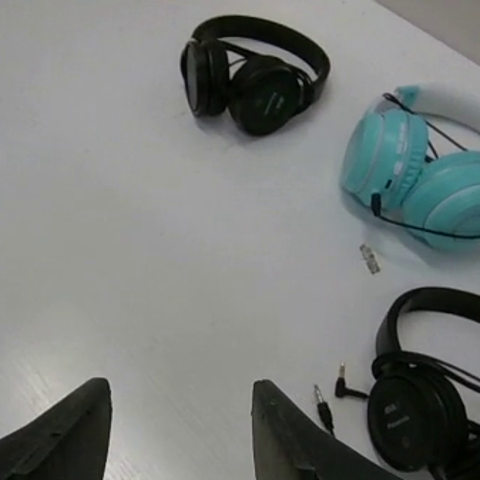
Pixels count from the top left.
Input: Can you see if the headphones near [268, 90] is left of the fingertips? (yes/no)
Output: No
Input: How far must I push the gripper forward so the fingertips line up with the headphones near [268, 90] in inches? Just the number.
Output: 16.1
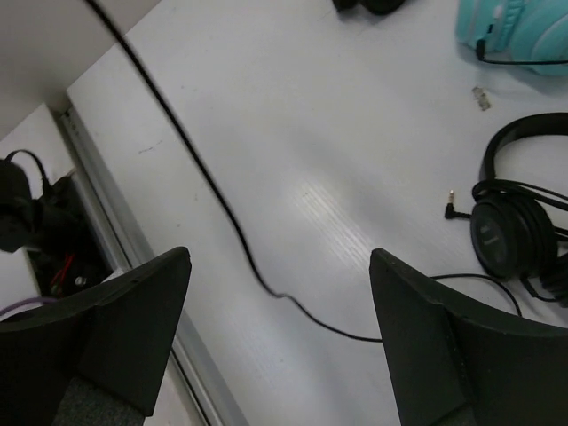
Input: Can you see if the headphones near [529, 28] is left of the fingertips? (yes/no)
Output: No
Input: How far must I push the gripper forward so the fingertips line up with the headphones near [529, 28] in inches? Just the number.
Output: 9.2
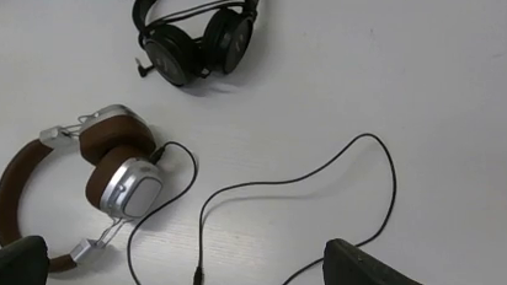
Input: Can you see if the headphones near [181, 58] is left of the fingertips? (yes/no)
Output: Yes
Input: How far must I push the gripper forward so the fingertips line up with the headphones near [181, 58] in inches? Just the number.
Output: 13.6
